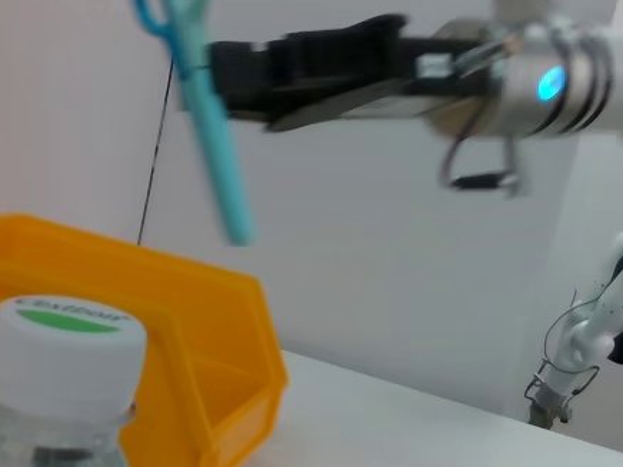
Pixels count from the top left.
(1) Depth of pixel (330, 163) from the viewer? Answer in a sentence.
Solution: Pixel (330, 163) has a depth from the camera of 869 millimeters.
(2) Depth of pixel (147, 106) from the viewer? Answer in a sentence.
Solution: Pixel (147, 106) has a depth from the camera of 868 millimeters.
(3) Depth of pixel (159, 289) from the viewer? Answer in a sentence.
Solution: Pixel (159, 289) has a depth from the camera of 566 millimeters.
